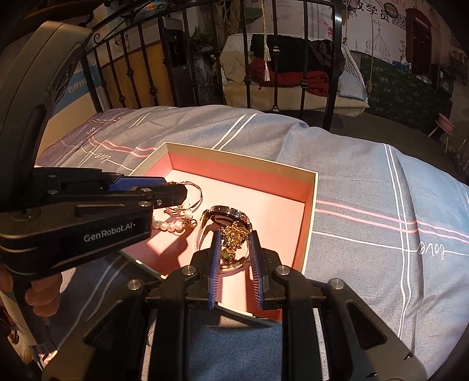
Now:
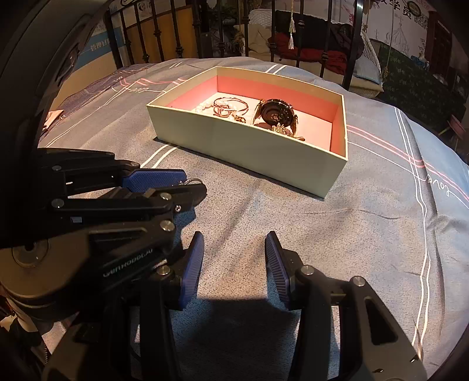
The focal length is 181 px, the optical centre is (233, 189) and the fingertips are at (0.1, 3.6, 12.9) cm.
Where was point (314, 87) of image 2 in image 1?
[282, 166]
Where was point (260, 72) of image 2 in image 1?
[214, 150]
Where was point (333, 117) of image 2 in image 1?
[306, 198]
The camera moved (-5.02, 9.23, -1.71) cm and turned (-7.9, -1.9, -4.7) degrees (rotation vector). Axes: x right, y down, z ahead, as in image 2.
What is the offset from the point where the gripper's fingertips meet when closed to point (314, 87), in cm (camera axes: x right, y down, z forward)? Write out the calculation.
Same point in image 1: (282, 166)
Lens distortion: too large to triangulate
Depth ≈ 19.7 cm
Right of the camera ≈ 11.0 cm
Down from the camera ≈ -13.8 cm
From the fingertips = (right, down, depth) − fingertips = (11.0, -13.8, 19.7) − (0.1, 3.6, 12.9) = (10.9, -17.4, 6.8) cm
Between the fingers? no
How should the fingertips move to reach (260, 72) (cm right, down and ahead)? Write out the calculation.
Same point in image 1: (214, 150)
Lens distortion: too large to triangulate
Depth ≈ 21.8 cm
Right of the camera ≈ 3.9 cm
Down from the camera ≈ -16.7 cm
From the fingertips = (right, down, depth) − fingertips = (3.9, -16.7, 21.8) − (0.1, 3.6, 12.9) = (3.8, -20.3, 8.9) cm
Between the fingers? no
